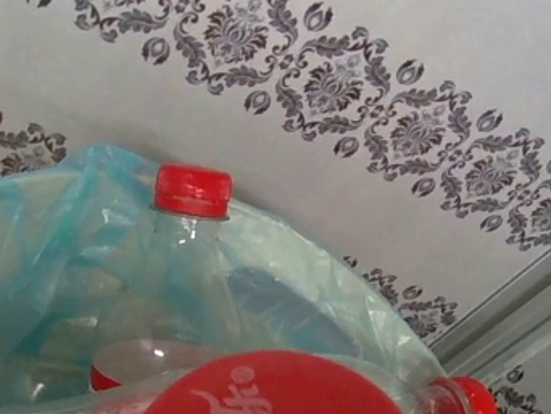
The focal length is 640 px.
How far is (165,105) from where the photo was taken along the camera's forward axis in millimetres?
340

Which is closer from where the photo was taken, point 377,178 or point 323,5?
point 323,5

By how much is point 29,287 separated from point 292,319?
0.408ft

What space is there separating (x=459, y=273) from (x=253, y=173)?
0.563 feet

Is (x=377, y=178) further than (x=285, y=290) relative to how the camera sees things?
Yes

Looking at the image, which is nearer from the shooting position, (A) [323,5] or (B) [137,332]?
(B) [137,332]

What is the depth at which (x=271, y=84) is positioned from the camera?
1.105 feet

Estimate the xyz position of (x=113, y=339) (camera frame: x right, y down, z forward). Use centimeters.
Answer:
(-7.2, 5.9, 27.8)

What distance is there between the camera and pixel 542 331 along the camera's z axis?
44.1 cm

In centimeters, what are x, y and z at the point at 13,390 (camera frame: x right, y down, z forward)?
(-11.1, 7.8, 26.2)

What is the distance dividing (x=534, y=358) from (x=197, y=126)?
29.1 centimetres

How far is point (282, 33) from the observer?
0.32m

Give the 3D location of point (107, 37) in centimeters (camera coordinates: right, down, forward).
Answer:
(-8.2, -8.2, 31.2)

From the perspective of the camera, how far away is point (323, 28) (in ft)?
1.04

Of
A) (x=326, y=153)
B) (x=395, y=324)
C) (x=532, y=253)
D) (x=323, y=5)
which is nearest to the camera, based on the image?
(x=395, y=324)

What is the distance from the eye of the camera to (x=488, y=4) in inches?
12.40

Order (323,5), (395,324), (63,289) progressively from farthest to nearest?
(323,5), (395,324), (63,289)

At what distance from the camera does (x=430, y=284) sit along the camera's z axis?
450 millimetres

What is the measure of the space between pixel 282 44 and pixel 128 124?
0.09m

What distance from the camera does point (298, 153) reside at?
36.7 centimetres

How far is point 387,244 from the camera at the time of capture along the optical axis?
16.55 inches

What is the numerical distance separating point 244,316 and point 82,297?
0.256 ft

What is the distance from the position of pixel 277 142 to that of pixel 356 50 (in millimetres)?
68
